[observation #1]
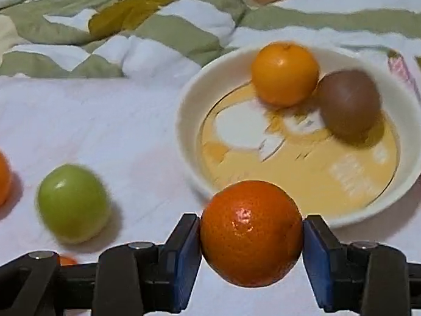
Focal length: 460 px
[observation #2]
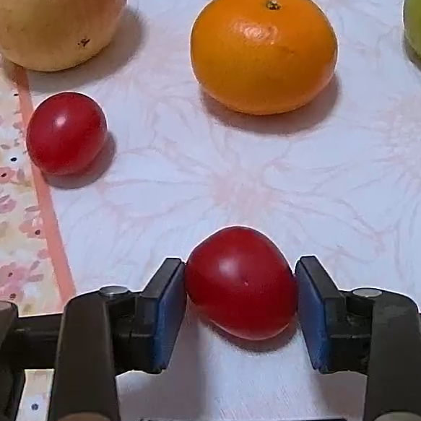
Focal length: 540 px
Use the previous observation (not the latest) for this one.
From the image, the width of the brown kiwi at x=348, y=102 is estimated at 5.1 cm.
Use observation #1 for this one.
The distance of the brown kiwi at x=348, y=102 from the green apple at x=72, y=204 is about 21.7 cm.
